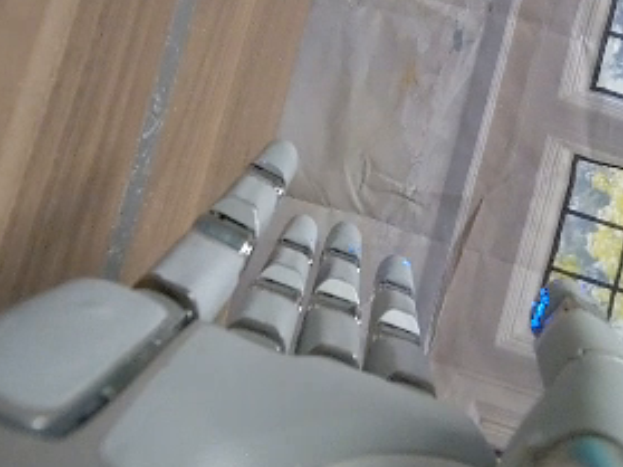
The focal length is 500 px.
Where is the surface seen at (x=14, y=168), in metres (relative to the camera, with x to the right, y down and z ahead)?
(-0.089, -0.018, 0.164)

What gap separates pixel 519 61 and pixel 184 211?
0.36 meters

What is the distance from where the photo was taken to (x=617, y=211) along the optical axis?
452mm

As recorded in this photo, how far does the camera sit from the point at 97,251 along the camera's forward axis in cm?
22.2

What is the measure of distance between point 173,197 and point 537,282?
34.3 centimetres

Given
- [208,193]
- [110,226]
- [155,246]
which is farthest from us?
[208,193]

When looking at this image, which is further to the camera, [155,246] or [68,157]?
[155,246]

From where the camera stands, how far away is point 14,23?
0.15 metres

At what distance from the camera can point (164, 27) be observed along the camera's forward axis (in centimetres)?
23.1

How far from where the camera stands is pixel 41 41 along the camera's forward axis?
0.16 metres

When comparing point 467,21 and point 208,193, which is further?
point 467,21

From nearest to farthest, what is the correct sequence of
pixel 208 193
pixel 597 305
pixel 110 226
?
pixel 110 226 → pixel 208 193 → pixel 597 305

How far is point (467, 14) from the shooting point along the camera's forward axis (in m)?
0.49

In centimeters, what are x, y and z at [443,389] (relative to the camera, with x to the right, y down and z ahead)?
(12.7, 13.8, 45.9)

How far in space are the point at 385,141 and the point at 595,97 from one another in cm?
21.1

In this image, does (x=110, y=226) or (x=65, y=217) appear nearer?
(x=65, y=217)

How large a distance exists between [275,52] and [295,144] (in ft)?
0.32

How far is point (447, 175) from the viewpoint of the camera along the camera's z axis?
1.556ft

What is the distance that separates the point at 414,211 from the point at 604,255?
18.7 cm

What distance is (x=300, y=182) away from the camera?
1.619ft

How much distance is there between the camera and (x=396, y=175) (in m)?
0.48

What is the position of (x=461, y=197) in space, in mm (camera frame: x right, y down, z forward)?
(148, -32, 470)

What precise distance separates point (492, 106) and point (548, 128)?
0.191ft
